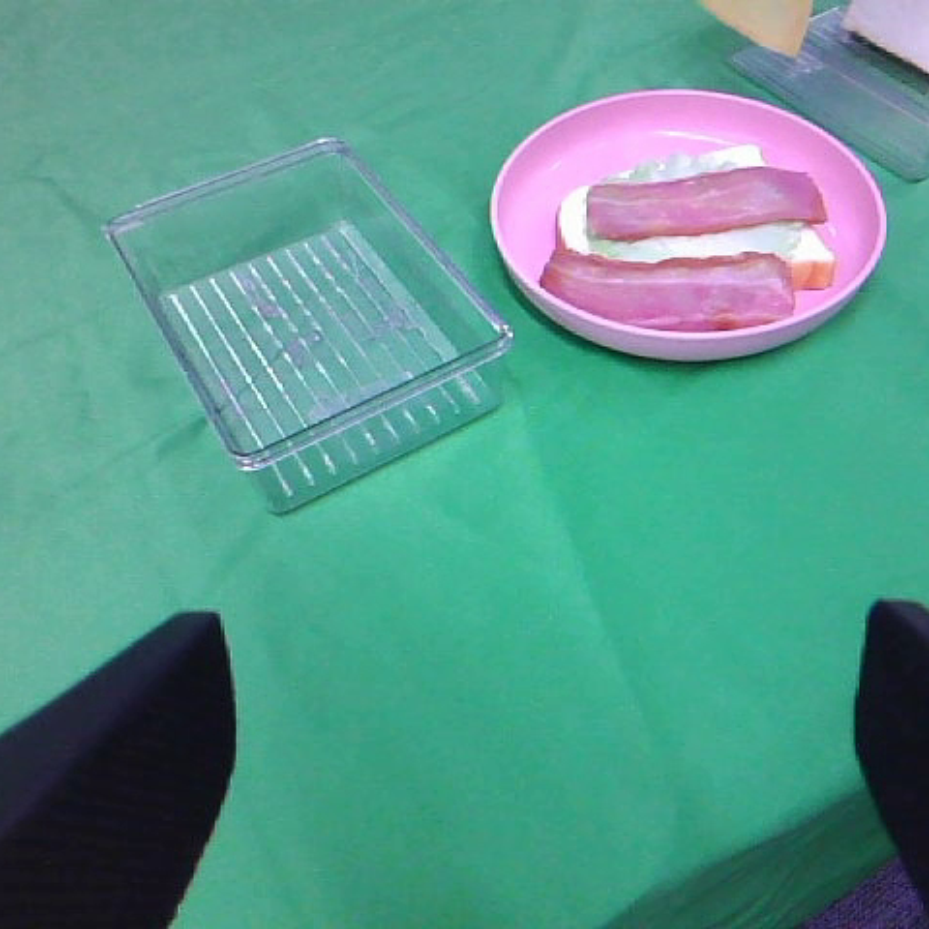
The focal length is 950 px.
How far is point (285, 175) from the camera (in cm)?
52.3
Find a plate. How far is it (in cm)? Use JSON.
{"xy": [604, 136], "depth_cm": 57.6}
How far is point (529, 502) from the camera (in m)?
0.43
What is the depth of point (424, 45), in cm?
68.4
